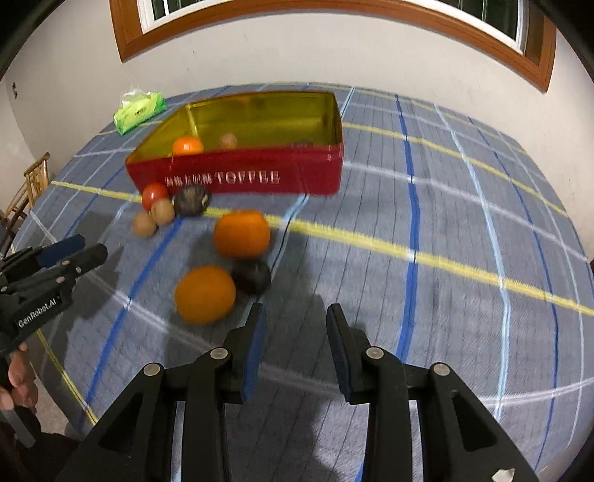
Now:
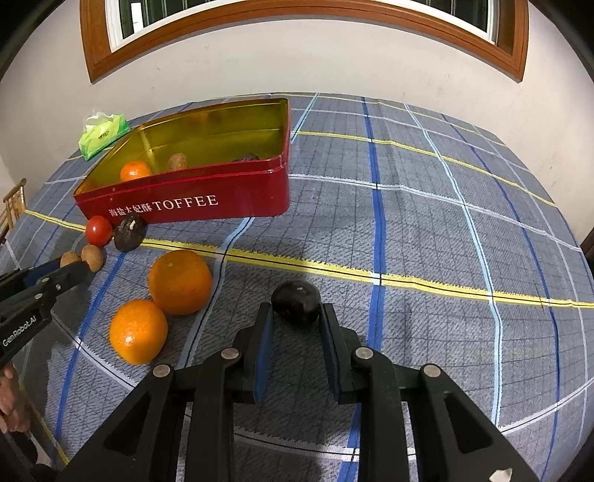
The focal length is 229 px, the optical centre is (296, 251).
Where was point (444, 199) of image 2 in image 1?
[468, 197]
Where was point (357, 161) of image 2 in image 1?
[394, 155]
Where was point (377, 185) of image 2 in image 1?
[412, 178]
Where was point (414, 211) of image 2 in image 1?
[443, 203]
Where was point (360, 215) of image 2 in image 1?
[399, 202]
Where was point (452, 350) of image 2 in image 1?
[469, 320]
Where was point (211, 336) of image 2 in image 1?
[276, 293]
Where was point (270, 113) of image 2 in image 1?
[316, 104]
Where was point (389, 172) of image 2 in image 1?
[421, 167]
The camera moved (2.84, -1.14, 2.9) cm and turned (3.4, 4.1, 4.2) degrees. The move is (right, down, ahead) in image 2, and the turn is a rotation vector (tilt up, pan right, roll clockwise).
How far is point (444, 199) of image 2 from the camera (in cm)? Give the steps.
Match in image 1: (468, 197)
Lens distortion: too large to triangulate
Depth by eye ≈ 19.8 cm
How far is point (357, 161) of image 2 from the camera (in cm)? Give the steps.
Match in image 1: (394, 155)
Lens distortion: too large to triangulate
Depth by eye ≈ 23.5 cm
